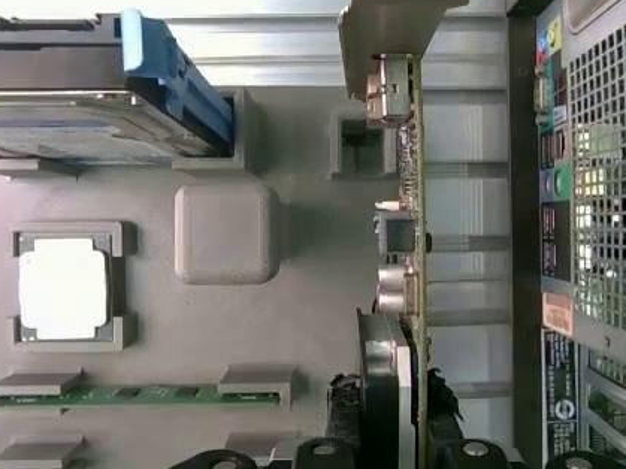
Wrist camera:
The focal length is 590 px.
The real width of the square metal CPU socket is roughly 4.9 cm.
